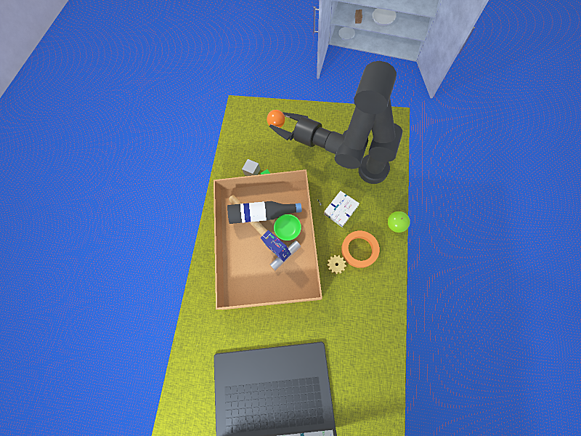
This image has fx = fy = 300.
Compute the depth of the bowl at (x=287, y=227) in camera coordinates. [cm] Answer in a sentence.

From where the picture was taken, the bowl at (x=287, y=227) is about 97.9 centimeters away.

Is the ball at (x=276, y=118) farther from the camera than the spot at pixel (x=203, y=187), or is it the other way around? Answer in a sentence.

From the camera's viewpoint, the farther of the ball at (x=276, y=118) and the spot at pixel (x=203, y=187) is the spot at pixel (x=203, y=187).

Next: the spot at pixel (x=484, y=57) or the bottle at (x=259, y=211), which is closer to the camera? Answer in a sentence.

Of the spot at pixel (x=484, y=57) and the bottle at (x=259, y=211), the one in front from the camera's view is the bottle at (x=259, y=211).

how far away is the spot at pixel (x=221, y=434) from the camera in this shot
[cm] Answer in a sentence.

The picture puts the spot at pixel (x=221, y=434) at a depth of 81.0 centimeters.

